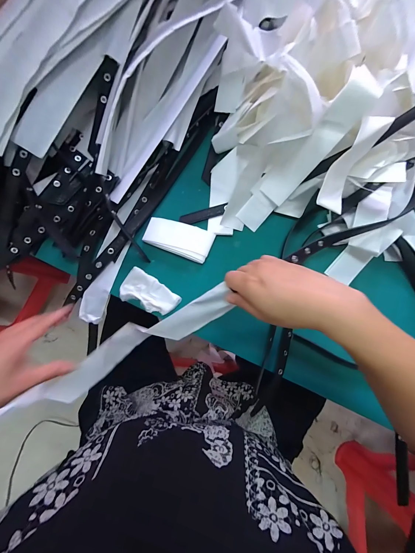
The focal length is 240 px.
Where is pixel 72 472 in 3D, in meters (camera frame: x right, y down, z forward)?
(-0.114, 0.166, 0.206)

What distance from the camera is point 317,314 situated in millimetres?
228

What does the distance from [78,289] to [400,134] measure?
2.050 feet

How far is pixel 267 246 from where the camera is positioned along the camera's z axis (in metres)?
0.44

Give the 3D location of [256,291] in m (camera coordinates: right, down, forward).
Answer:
(0.050, 0.016, 0.251)

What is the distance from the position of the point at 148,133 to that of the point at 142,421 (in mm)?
456

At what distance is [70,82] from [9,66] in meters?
0.07

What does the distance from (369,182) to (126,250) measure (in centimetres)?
44.4

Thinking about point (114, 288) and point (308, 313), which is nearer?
point (308, 313)

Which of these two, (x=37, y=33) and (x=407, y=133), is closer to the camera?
(x=37, y=33)

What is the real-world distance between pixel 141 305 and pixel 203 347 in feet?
2.44

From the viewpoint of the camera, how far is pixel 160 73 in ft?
1.47

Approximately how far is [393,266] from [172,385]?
464 millimetres

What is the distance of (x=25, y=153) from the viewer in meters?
0.36

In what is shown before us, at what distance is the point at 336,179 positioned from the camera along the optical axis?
0.37m

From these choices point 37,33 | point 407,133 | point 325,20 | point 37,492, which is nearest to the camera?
point 37,492

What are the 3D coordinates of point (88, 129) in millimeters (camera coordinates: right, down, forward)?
(-211, -262, 433)

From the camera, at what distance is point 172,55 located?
0.45m

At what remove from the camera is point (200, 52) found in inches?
17.93

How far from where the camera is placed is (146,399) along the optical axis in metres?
0.46

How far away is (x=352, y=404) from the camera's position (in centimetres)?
35.2

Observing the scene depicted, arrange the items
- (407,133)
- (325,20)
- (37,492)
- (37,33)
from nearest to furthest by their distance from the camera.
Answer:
(37,492) < (37,33) < (325,20) < (407,133)

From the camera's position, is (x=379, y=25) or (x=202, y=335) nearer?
(x=202, y=335)
